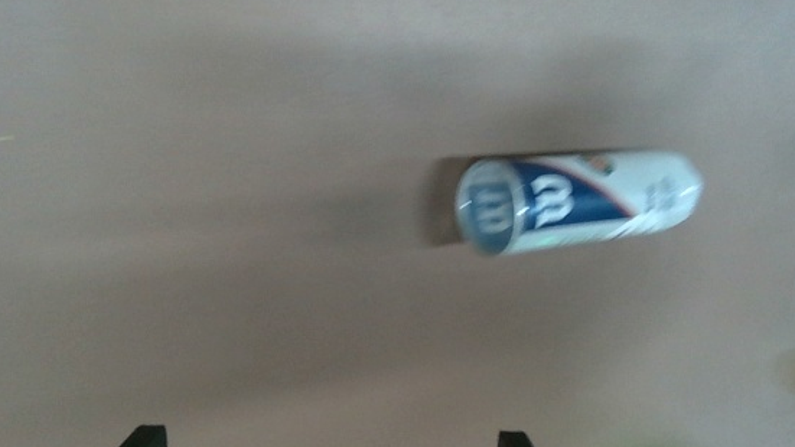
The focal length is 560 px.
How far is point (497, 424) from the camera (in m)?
0.574
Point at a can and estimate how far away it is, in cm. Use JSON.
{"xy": [534, 201], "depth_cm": 42.0}
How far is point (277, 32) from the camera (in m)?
0.357
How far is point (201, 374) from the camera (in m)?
0.410
